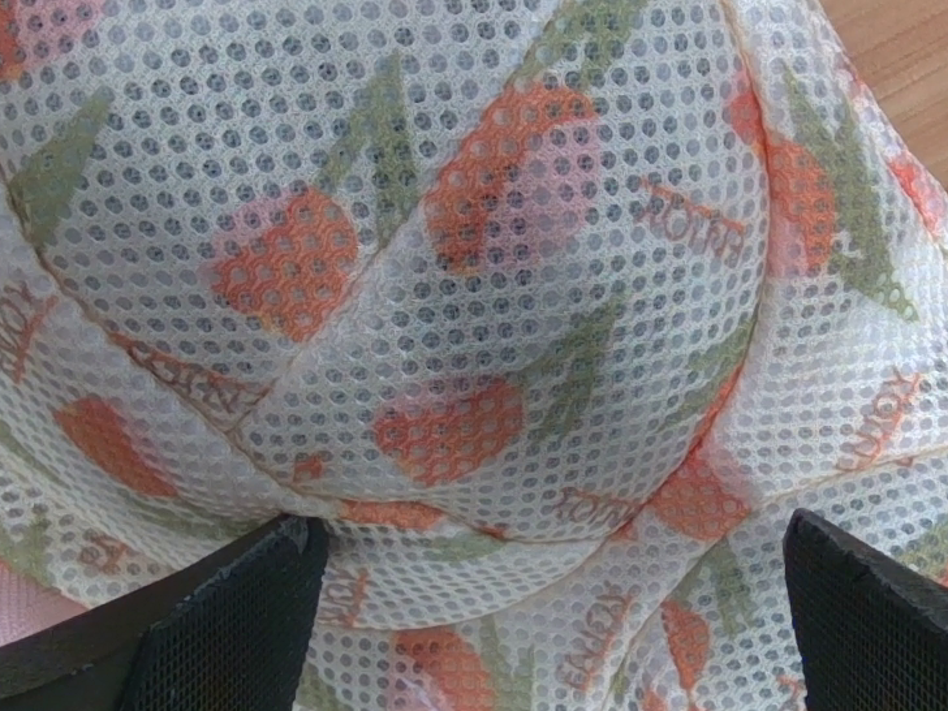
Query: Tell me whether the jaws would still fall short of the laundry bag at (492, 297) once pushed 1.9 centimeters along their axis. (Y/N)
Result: N.
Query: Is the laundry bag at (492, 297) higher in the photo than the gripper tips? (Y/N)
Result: Y.
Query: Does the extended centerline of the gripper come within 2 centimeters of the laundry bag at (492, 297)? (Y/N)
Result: N.
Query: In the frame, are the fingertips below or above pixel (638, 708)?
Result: Above.
